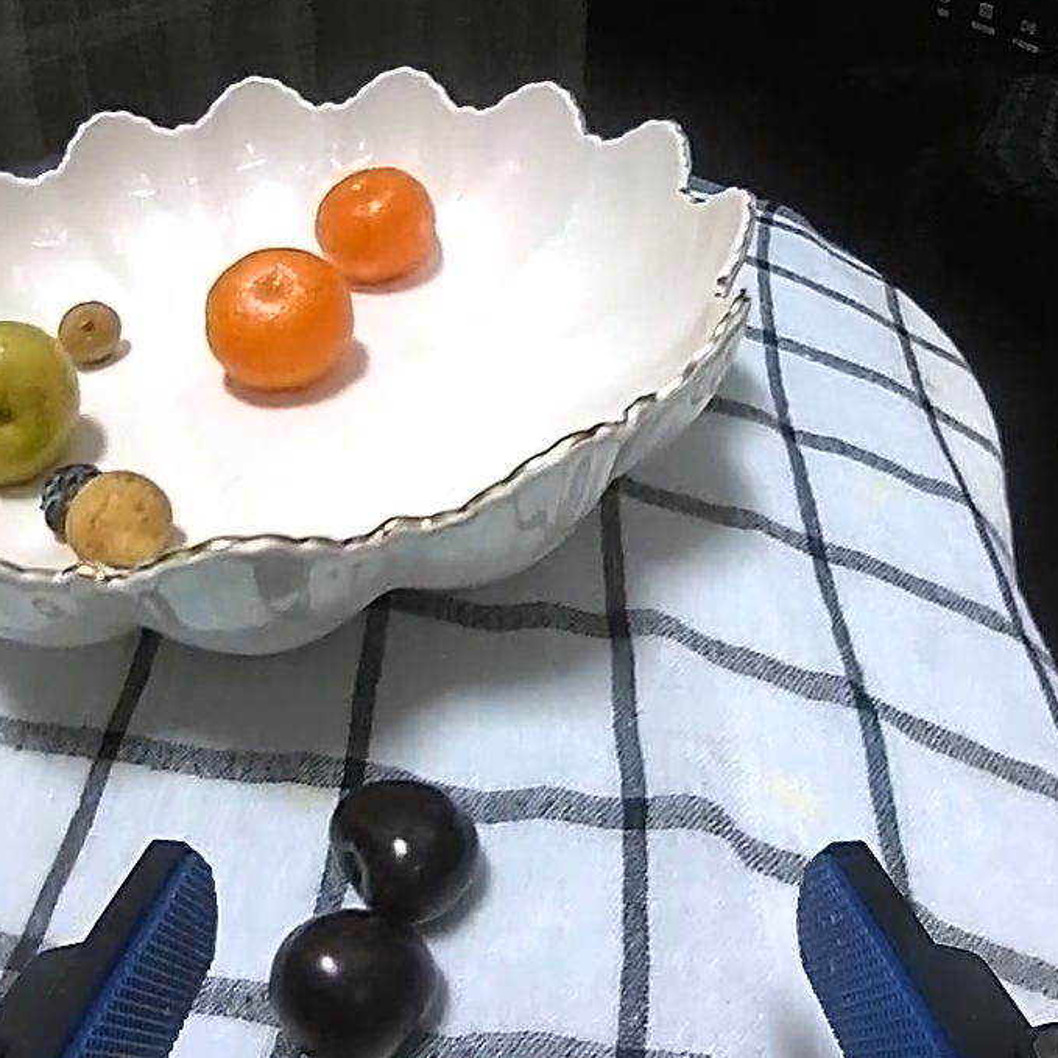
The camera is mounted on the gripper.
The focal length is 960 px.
**Check which of the small yellow fruit near <116, 518> and the dark round plum near <401, 840> is farther from the camera. Tell me briefly.**
I think the small yellow fruit.

**What's the distance to the white scalloped bowl near <574, 327> from the camera position? Tell me briefly.**
Approximately 11.8 inches.

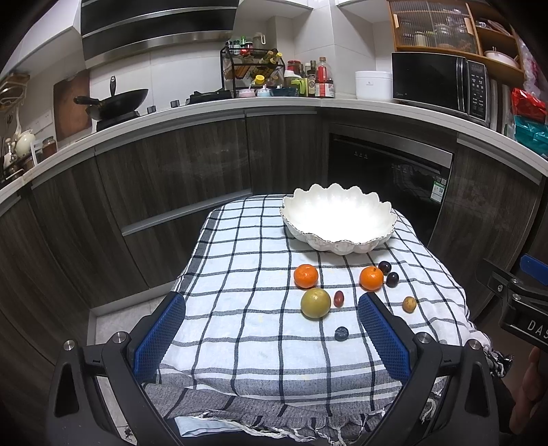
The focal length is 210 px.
**Check which of the spice rack near <233, 67> and the yellow-green round fruit near <314, 302> is farther from the camera. Tell me briefly.**
I think the spice rack.

**What's the distance to the checked cloth near <244, 358> from the camera position? Tell me briefly.**
Approximately 10.1 inches.

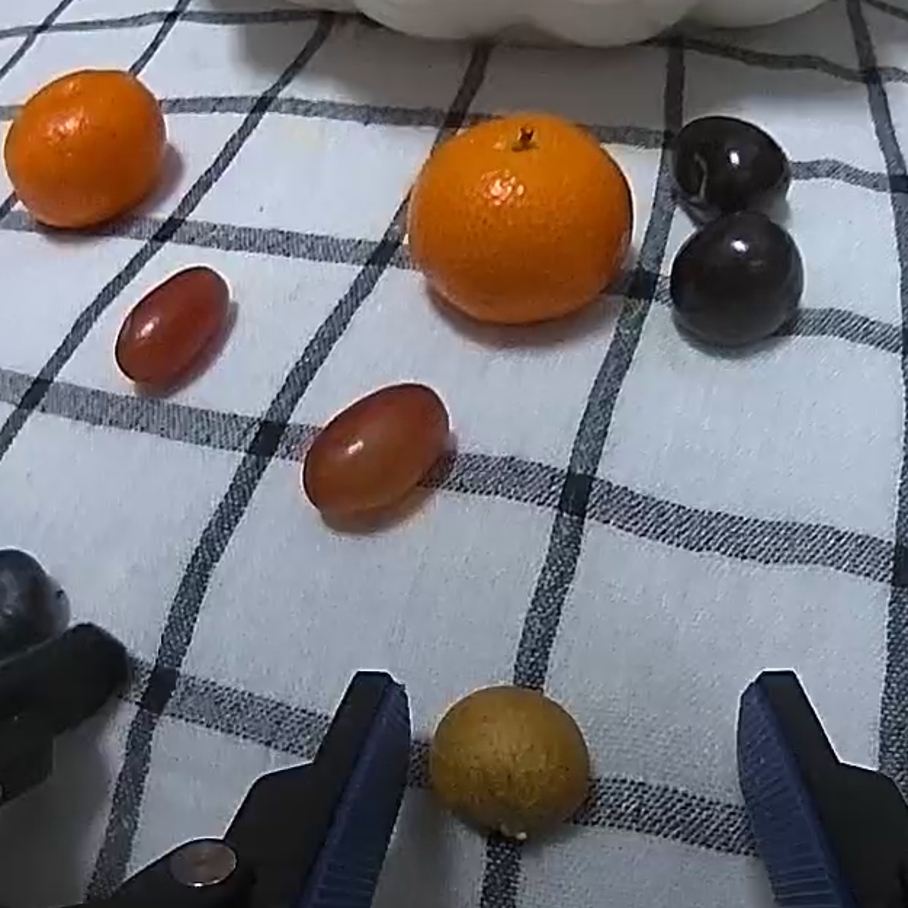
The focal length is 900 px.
**What's the distance to the small brown-speckled fruit near <506, 754> from the camera position? Tell me briefly.**
Approximately 4.7 inches.

